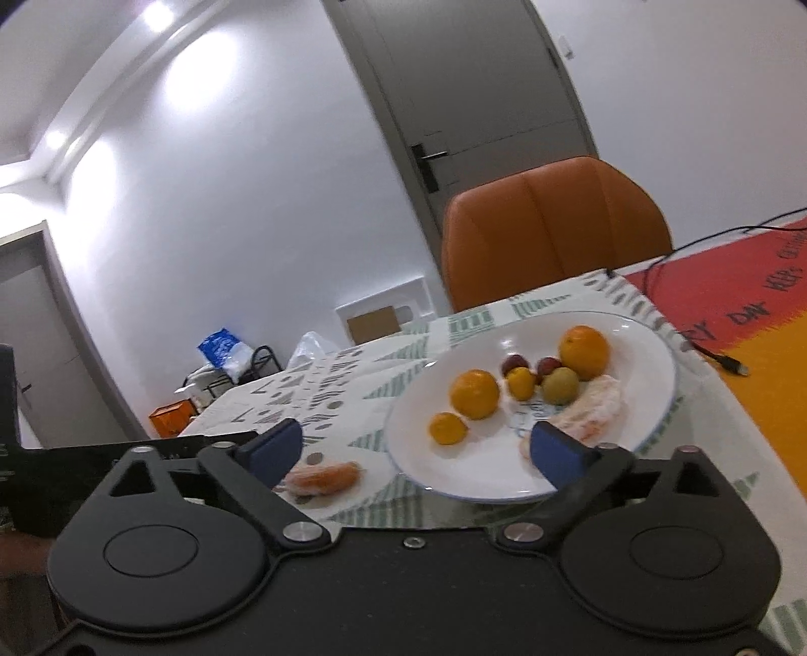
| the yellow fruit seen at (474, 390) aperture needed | 0.037m. |
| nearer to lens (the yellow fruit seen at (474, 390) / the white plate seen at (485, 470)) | The white plate. |
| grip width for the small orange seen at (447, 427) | 0.026m. |
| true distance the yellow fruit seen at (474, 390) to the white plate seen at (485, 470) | 0.063m. |
